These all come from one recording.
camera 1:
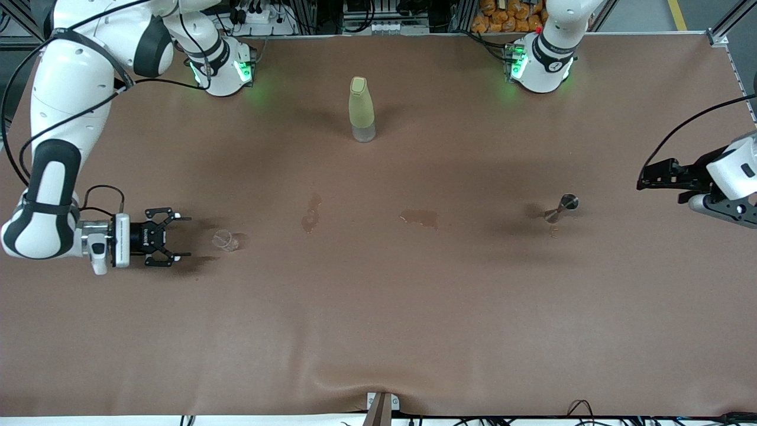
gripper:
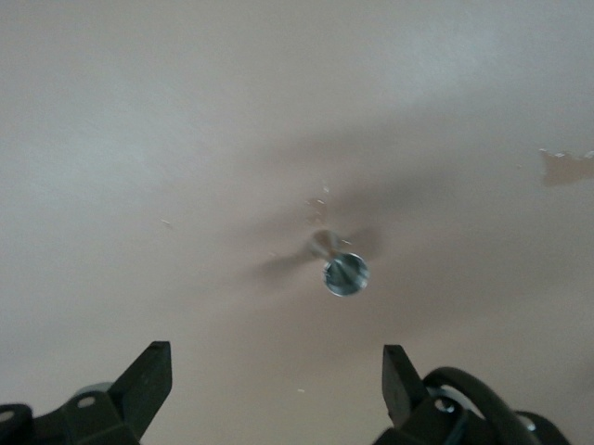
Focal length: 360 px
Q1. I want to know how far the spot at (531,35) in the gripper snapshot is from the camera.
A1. Approximately 469 millimeters

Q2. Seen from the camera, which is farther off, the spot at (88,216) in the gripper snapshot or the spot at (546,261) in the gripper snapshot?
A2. The spot at (546,261) in the gripper snapshot

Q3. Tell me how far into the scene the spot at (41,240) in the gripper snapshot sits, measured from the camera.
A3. Approximately 440 millimeters

